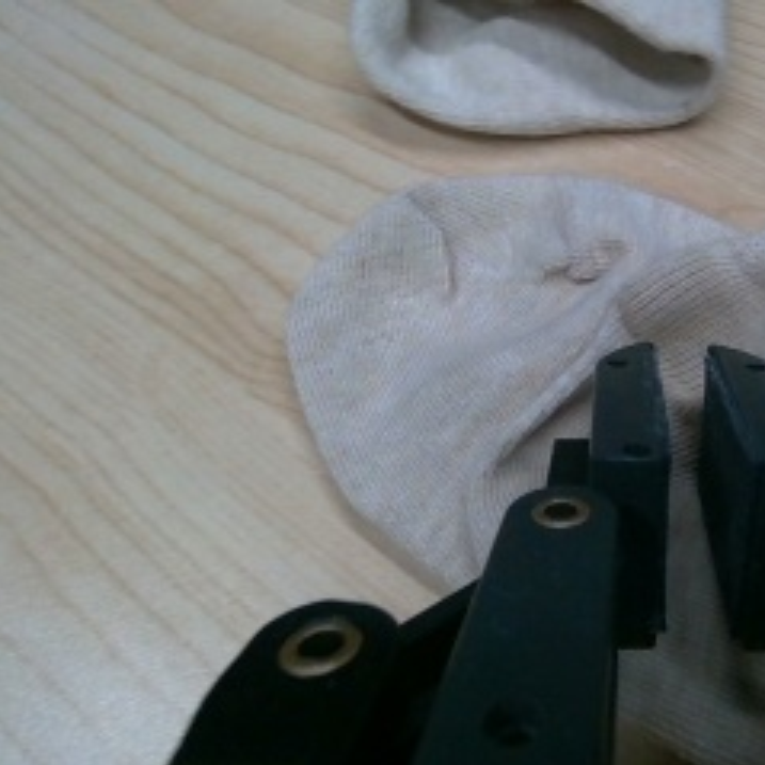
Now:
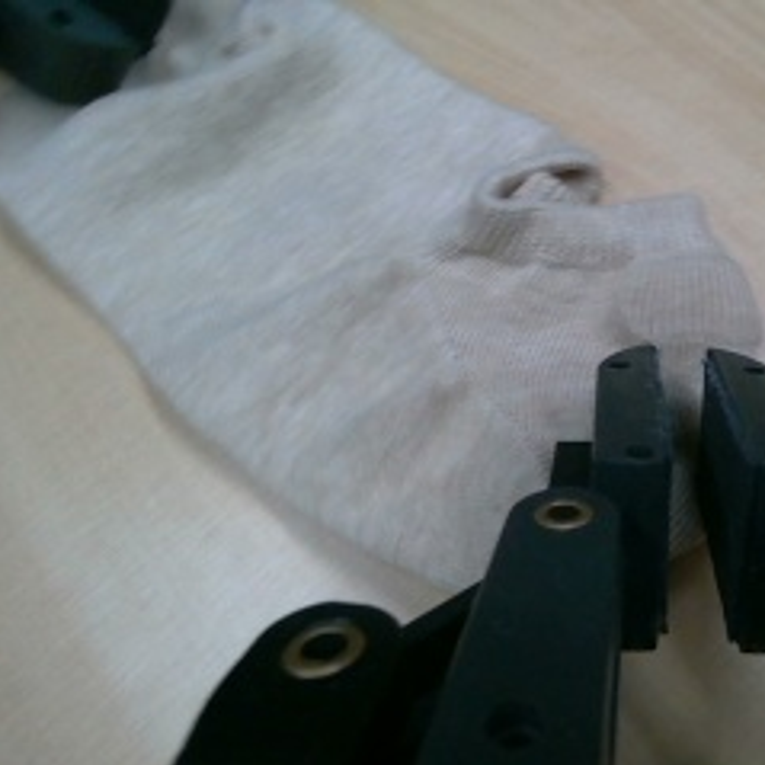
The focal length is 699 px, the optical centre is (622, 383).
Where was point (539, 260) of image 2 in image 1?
out of view
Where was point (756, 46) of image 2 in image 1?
[138, 201]
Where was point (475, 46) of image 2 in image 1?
out of view
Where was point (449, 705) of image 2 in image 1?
on the gripper
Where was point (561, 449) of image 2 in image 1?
on the gripper
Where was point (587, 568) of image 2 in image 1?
on the gripper
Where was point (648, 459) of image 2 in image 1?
on the gripper
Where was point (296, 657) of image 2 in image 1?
on the gripper
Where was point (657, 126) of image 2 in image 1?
out of view
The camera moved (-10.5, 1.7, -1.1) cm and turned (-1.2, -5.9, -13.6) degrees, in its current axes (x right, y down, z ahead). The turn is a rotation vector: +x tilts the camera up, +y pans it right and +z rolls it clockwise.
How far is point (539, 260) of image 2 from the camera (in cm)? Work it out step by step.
Same point in image 1: out of view, so can't triangulate
Estimated depth ~ 11.2 cm
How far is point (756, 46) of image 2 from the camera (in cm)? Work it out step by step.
Same point in image 1: (138, 201)
Lens distortion: small
With the camera's turn undone = (138, 201) rotated by (1.2, 5.9, 13.6) degrees = (288, 101)
Parallax in x = 288 - 756 = -468 px
Pixels from centre = 288 - 622 = -334 px
Depth = (focal length * move right - pixels from centre * move ahead) / parallax = (699 * (-10.5) - (-334) * (-1.1)) / (-468) = (-7339.5 - 367.4) / (-468) = -7706.9 / (-468) = 16.5 cm
